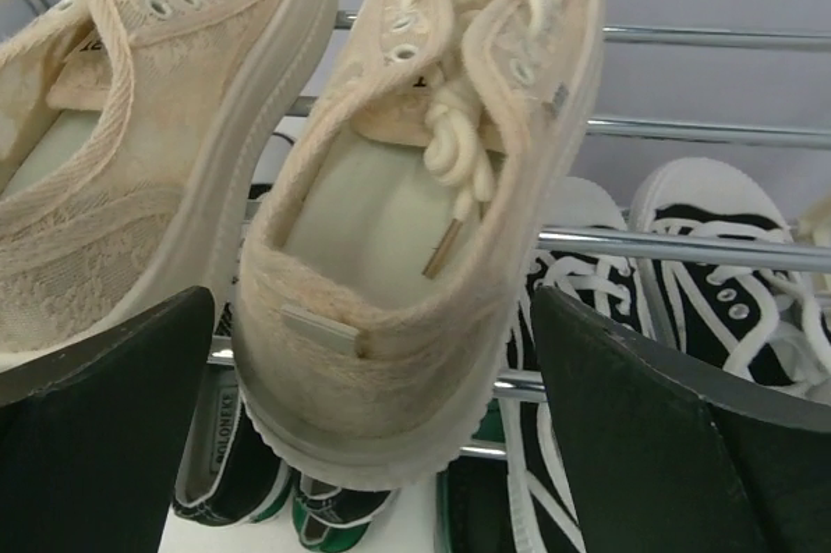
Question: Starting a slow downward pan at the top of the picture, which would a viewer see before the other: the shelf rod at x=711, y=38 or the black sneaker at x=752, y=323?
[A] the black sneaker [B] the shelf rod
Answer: [B] the shelf rod

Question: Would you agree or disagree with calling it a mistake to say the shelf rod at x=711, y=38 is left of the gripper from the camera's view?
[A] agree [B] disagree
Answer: [A] agree

